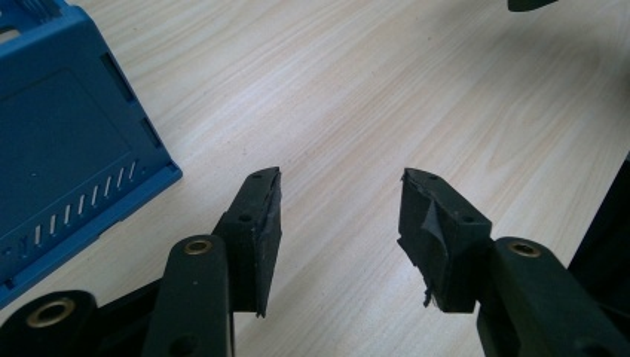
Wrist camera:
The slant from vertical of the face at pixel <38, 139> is 1 deg.
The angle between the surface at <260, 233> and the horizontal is 74 deg.
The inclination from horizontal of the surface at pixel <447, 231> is 88 deg.
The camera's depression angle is 65 deg.
